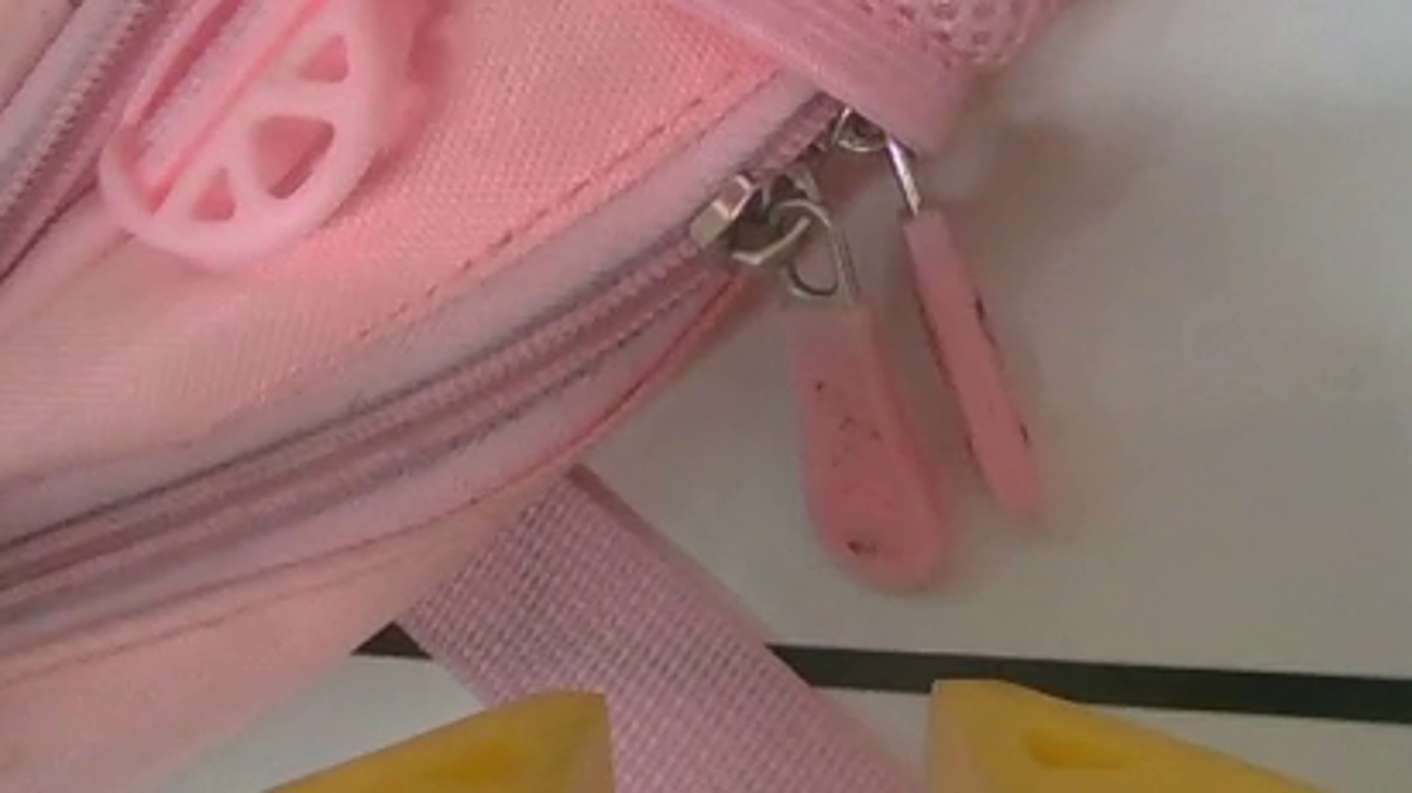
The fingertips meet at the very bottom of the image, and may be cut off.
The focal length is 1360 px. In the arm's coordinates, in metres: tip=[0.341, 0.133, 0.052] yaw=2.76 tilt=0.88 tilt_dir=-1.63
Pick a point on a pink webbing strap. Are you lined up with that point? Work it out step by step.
Pink webbing strap: at (675, 688)
Spot straight below the gripper: (925, 755)
Offset right in the picture ~ -0.025 m
Offset up in the picture ~ 0.007 m
Picture right, in the arm's axes = (cos(yaw), sin(yaw)) = (cos(2.76), sin(2.76)) = (-0.928, 0.372)
Picture up, in the arm's axes = (-sin(yaw), cos(yaw)) = (-0.372, -0.928)
Move = offset right * picture right + offset up * picture up = -0.025 * (-0.928, 0.372) + 0.007 * (-0.372, -0.928) = (0.021, -0.016) m
Target = tip + move = (0.341, 0.133) + (0.021, -0.016) = (0.362, 0.117) m
Distance to move = sqrt(0.021**2 + (-0.016)**2) = 0.026 m
Lined up (within 0.02 m)? 0.026 >= 0.02, so no
